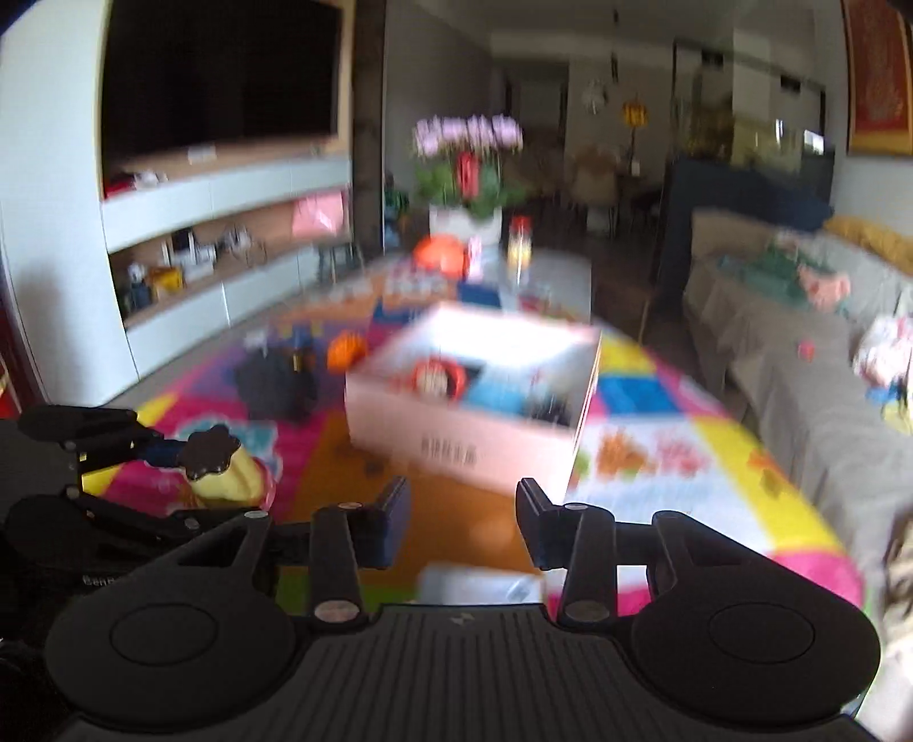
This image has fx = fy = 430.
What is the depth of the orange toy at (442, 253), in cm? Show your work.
True size ≈ 14.1 cm
Edge pixels: (416, 245), (467, 262)
Size in pixels = √((467 - 416)² + (262 - 245)²) = 54 px
Depth = focal length · true size / size in pixels = 430 · 14.1 / 54 = 112.3 cm
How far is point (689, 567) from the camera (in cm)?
6.3
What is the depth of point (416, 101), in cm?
316.3
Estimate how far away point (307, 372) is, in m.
0.402
